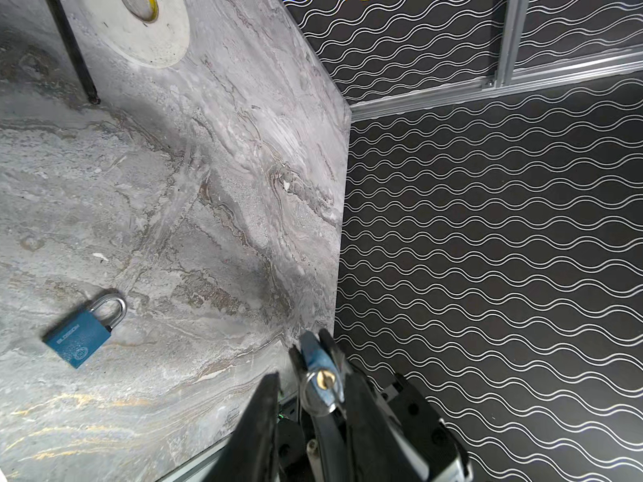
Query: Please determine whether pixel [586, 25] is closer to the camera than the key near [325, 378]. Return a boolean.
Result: false
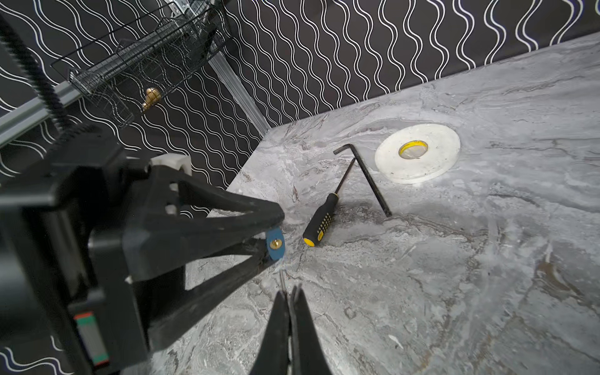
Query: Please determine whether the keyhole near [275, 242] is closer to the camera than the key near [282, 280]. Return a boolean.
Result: true
